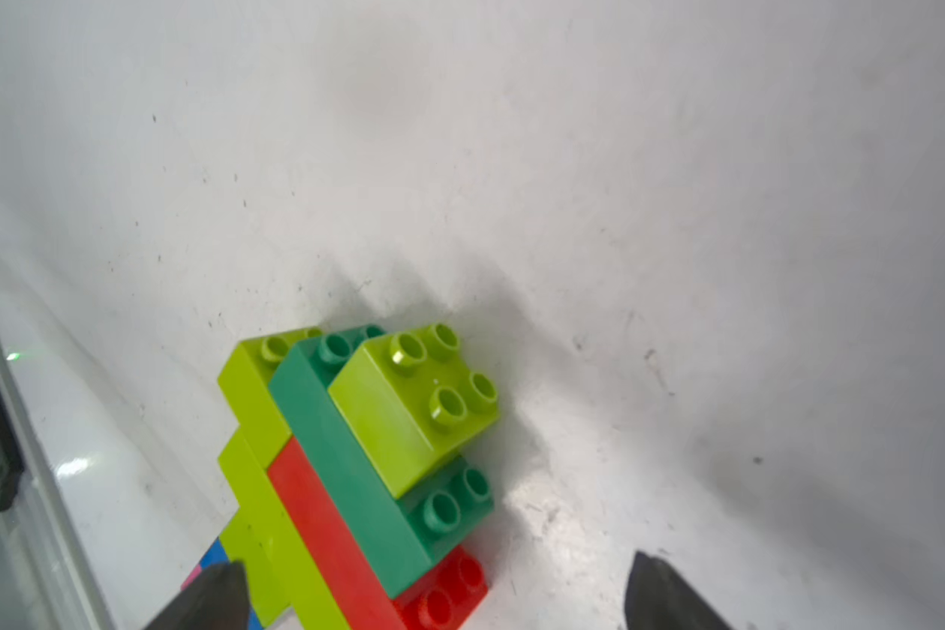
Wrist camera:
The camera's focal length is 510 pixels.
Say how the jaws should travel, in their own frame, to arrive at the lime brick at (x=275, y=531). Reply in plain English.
Move 4.8 cm left, 3.6 cm down and 4.3 cm forward.

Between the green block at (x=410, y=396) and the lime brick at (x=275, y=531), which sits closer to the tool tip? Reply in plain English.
The green block is nearest.

